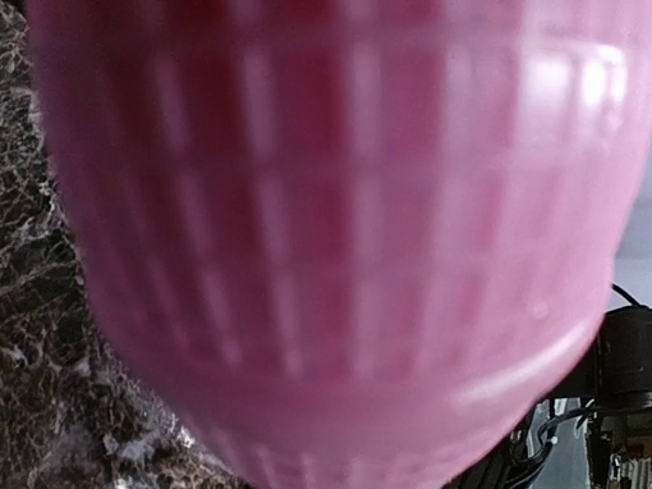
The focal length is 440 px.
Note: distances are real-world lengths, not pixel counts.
Distance between the point at (148, 298) and the point at (68, 487) please
Roughly is fine. Reply in plain English. Measured point to point, the point at (148, 298) and the point at (68, 487) are 0.10 metres apart.
Estimate the distance between the camera and the point at (148, 298). Roughly is fine. Reply in plain English. The point at (148, 298) lies at roughly 0.04 metres from the camera.
I need to know which is nearer the camera, the point at (68, 487) or the point at (453, 1). Reply in plain English. In this photo, of the point at (68, 487) and the point at (453, 1), the one closer to the camera is the point at (453, 1).
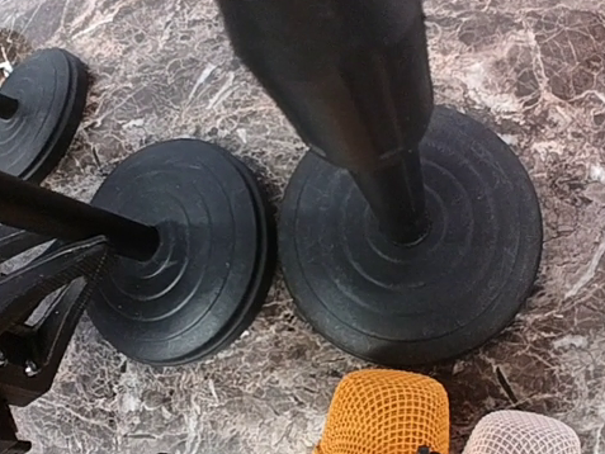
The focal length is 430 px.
Distance between the point at (543, 69) and the point at (138, 356) please
Roughly is fine. Reply in plain English. Measured point to point, the point at (543, 69) and the point at (138, 356) are 0.23 metres apart.
Estimate the distance between the camera and the point at (138, 356). Roughly is fine. Reply in plain English. The point at (138, 356) lies at roughly 0.19 metres from the camera.
I need to know which is nearer the camera, the point at (113, 439) or the point at (492, 343). Reply in plain English. In this photo, of the point at (113, 439) and the point at (492, 343), the one closer to the camera is the point at (492, 343).
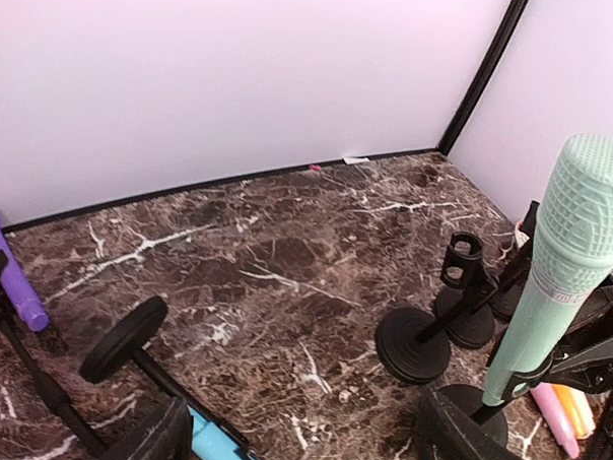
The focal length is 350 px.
Distance between the point at (180, 456) and the point at (462, 351) please
Roughly is fine. Reply in plain English. Measured point to point, the point at (180, 456) and the point at (462, 351) are 0.47 metres apart.
Estimate the distance between the camera and the point at (249, 25). Roughly is fine. Reply in plain English. The point at (249, 25) lies at roughly 0.41 metres from the camera.
I need to know which is nearer the camera, the point at (194, 290) or the point at (316, 271). Reply in plain English. In this photo, of the point at (194, 290) and the point at (316, 271), the one closer to the camera is the point at (194, 290).
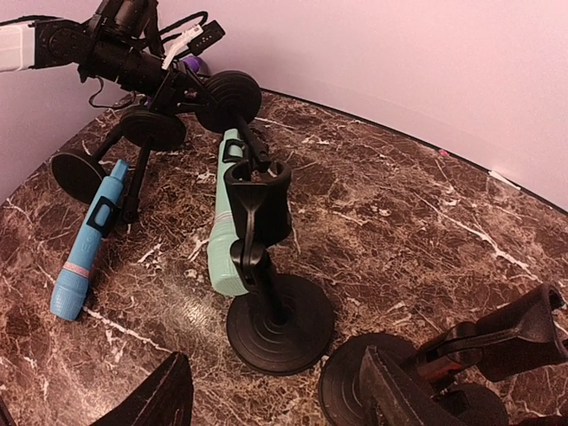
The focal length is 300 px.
Distance between the point at (310, 334) and the point at (202, 22) please
Roughly is fine. Reply in plain English. Measured point to point, the point at (310, 334) and the point at (202, 22) are 0.42 metres apart.
Estimate the distance between the camera and the point at (193, 208). Roughly is fine. Reply in plain English. The point at (193, 208) lies at roughly 0.41 metres from the camera.
I need to know which is nearer the camera, the point at (78, 257) or the point at (295, 59). Reply in plain English. In this photo, of the point at (78, 257) and the point at (295, 59), the one closer to the camera is the point at (78, 257).
